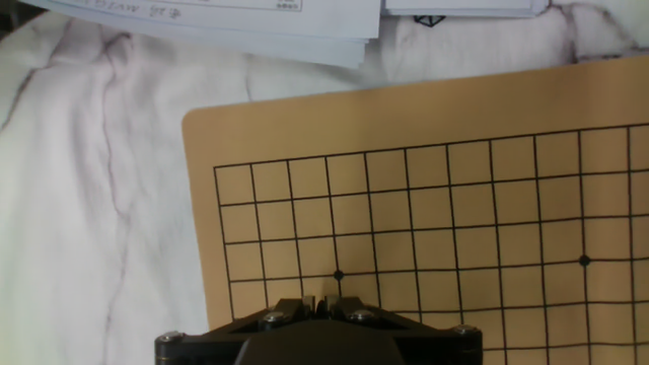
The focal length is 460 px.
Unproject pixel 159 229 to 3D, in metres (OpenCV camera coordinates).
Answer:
(-0.103, 0.031, 0.281)

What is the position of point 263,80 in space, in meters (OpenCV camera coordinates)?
(-0.037, -0.056, 0.261)

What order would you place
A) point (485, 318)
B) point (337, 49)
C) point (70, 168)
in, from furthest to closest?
1. point (70, 168)
2. point (485, 318)
3. point (337, 49)

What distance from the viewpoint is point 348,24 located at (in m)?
0.24

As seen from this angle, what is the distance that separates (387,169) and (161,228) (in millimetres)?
142

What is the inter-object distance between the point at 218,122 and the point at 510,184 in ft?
0.55

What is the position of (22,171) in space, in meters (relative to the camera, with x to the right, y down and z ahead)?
(-0.192, -0.004, 0.289)

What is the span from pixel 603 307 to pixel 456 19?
17.5cm

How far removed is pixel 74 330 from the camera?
297 millimetres

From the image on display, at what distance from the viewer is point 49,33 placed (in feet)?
0.80

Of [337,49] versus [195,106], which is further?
[195,106]

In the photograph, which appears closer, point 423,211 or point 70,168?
point 423,211

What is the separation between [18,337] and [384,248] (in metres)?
0.25

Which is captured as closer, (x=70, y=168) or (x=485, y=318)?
(x=485, y=318)

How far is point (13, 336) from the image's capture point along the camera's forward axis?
0.30 meters

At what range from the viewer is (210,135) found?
10.63 inches

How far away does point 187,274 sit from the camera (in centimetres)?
28.3

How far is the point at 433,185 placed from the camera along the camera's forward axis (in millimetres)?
256

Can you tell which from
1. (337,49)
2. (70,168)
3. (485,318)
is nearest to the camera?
(337,49)

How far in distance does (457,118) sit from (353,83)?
60 millimetres

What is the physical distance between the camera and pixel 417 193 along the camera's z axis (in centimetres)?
25.7

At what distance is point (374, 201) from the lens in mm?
261

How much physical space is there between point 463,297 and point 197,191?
167mm
